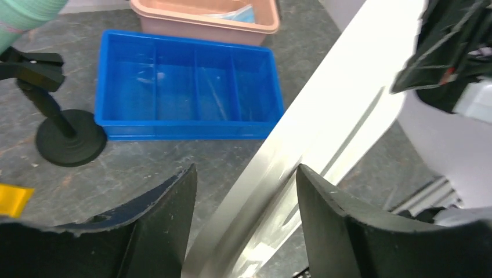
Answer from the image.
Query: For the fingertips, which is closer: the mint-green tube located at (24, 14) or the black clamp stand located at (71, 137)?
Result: the mint-green tube
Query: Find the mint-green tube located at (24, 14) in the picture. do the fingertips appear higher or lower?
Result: lower
